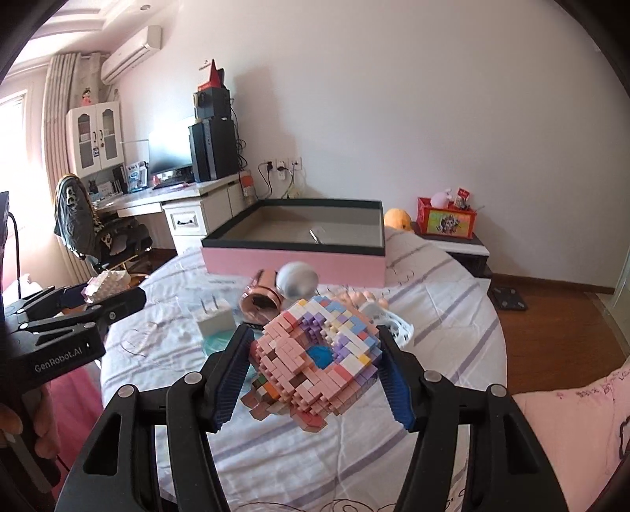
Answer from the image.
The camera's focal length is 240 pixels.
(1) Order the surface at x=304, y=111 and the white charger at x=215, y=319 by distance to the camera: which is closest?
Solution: the white charger at x=215, y=319
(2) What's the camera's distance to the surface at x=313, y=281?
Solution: 0.9 ft
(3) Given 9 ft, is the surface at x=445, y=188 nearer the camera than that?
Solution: yes
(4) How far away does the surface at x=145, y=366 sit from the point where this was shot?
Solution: 0.7 ft
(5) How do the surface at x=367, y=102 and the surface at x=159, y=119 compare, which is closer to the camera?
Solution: the surface at x=367, y=102
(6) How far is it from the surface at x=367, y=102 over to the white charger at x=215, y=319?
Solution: 4.8 ft
